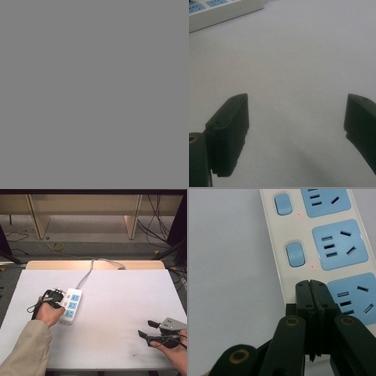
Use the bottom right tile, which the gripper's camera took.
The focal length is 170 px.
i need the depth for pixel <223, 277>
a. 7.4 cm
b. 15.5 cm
b
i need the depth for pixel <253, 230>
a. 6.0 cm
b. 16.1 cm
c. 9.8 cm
b
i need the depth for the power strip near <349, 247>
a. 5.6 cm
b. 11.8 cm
b
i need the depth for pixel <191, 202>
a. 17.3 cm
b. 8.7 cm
a
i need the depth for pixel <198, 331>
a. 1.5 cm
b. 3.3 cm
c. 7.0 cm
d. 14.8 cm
d
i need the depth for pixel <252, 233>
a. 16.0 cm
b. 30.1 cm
a
